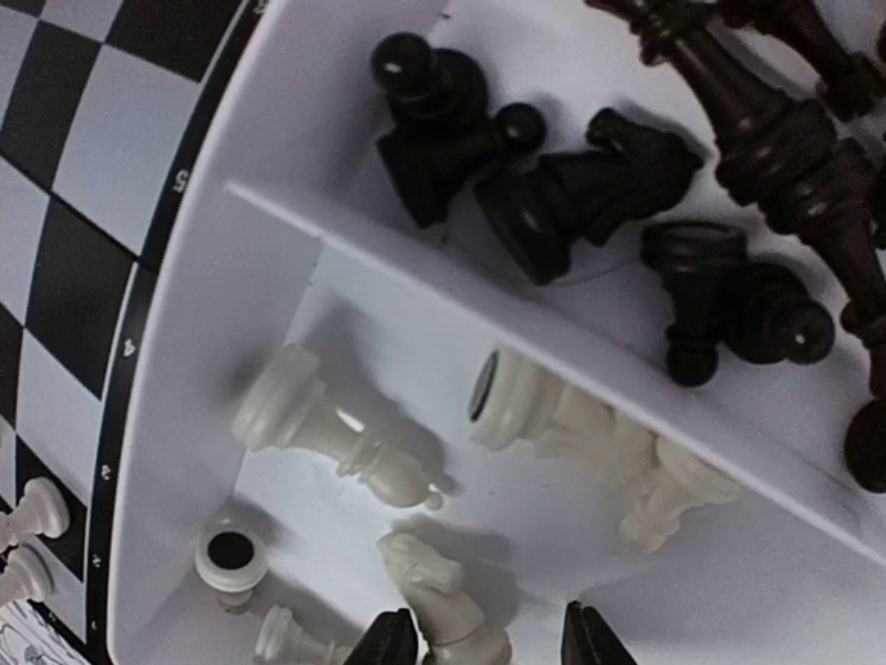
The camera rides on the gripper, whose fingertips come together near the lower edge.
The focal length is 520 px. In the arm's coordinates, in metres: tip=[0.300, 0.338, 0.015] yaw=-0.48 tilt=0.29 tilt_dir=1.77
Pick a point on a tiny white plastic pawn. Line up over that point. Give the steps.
Tiny white plastic pawn: at (39, 514)
Where the gripper would land: (485, 632)
Error right in the picture ≈ -0.106 m
Error up in the picture ≈ 0.019 m
Picture right, in the arm's axes = (cos(yaw), sin(yaw)) = (cos(-0.48), sin(-0.48)) = (0.887, -0.462)
Picture up, in the arm's axes = (-sin(yaw), cos(yaw)) = (0.462, 0.887)
Move = error right × picture right + error up × picture up = -0.106 × (0.887, -0.462) + 0.019 × (0.462, 0.887) = (-0.085, 0.066) m
Goal = tip + move = (0.300, 0.338) + (-0.085, 0.066) = (0.215, 0.404) m
Distance to move = √((-0.085)² + 0.066²) = 0.108 m
Lined up before moving (within 0.02 m)? 0.108 ≥ 0.02, so no
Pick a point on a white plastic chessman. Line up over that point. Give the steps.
White plastic chessman: at (287, 412)
Where the gripper would land: (485, 632)
Error right in the picture ≈ -0.030 m
Error up in the picture ≈ 0.047 m
Picture right, in the arm's axes = (cos(yaw), sin(yaw)) = (cos(-0.48), sin(-0.48)) = (0.887, -0.462)
Picture up, in the arm's axes = (-sin(yaw), cos(yaw)) = (0.462, 0.887)
Move = error right × picture right + error up × picture up = -0.030 × (0.887, -0.462) + 0.047 × (0.462, 0.887) = (-0.005, 0.056) m
Goal = tip + move = (0.300, 0.338) + (-0.005, 0.056) = (0.295, 0.394) m
Distance to move = √((-0.005)² + 0.056²) = 0.056 m
Lined up before moving (within 0.02 m)? 0.056 ≥ 0.02, so no
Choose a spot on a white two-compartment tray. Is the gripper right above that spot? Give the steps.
White two-compartment tray: at (764, 627)
Where the gripper would land: (485, 632)
Error right in the picture ≈ 0.057 m
Error up in the picture ≈ -0.002 m
Picture right, in the arm's axes = (cos(yaw), sin(yaw)) = (cos(-0.48), sin(-0.48)) = (0.887, -0.462)
Picture up, in the arm's axes = (-sin(yaw), cos(yaw)) = (0.462, 0.887)
Move = error right × picture right + error up × picture up = 0.057 × (0.887, -0.462) + (-0.002) × (0.462, 0.887) = (0.050, -0.028) m
Goal = tip + move = (0.300, 0.338) + (0.050, -0.028) = (0.350, 0.310) m
Distance to move = √(0.050² + (-0.028)²) = 0.057 m
Lined up (within 0.02 m)? 0.057 ≥ 0.02, so no
